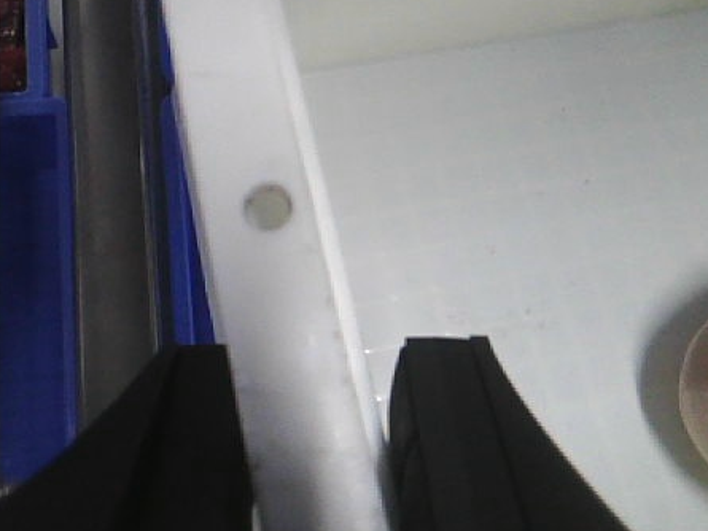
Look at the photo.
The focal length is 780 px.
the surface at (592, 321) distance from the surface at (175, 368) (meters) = 0.252
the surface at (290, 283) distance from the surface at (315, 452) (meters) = 0.019
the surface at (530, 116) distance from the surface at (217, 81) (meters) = 0.273
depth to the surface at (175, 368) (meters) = 0.102
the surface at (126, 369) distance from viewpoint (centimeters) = 35.5
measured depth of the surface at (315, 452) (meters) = 0.089
